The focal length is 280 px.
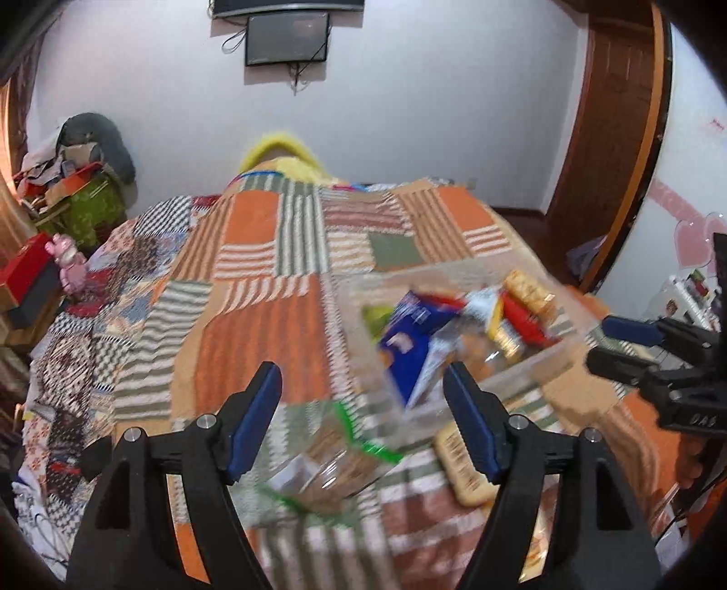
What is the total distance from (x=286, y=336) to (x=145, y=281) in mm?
571

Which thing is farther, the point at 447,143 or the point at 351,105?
the point at 447,143

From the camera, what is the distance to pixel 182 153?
112.3 centimetres

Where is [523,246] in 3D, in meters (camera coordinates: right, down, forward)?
(0.385, -0.115, 0.594)

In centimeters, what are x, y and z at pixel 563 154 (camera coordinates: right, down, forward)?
(160.3, -111.8, 161.4)

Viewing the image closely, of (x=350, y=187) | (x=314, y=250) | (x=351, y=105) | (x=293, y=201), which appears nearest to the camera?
(x=314, y=250)

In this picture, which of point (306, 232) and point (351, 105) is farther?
point (351, 105)

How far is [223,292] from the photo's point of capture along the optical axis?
0.450m

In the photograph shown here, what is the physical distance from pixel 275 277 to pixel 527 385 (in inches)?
16.92

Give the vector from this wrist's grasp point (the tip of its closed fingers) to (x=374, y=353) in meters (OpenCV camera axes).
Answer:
(0.008, 0.011, 0.080)

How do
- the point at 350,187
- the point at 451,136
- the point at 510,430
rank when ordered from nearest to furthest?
1. the point at 510,430
2. the point at 350,187
3. the point at 451,136

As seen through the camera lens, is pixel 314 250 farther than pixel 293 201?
No

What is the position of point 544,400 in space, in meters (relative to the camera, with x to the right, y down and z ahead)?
(0.197, 0.117, 0.244)

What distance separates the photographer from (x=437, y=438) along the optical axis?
0.651ft

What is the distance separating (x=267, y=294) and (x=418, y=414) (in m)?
0.346

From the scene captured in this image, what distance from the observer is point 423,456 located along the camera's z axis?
209 mm

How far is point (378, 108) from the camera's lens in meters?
1.274

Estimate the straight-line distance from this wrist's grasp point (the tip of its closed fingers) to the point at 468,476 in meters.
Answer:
0.132

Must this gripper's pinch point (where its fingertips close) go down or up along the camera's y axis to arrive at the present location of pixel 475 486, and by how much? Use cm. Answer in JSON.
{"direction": "down", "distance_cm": 10.6}

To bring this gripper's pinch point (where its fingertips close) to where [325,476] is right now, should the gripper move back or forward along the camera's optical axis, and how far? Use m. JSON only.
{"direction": "forward", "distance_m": 0.037}

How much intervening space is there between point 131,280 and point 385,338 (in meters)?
0.744

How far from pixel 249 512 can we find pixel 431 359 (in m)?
0.203

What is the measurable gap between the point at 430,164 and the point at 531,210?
44.72 inches

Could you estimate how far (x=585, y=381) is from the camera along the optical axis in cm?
25.5

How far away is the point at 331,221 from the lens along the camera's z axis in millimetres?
577

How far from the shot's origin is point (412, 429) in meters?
0.189

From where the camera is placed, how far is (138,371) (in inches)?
10.82
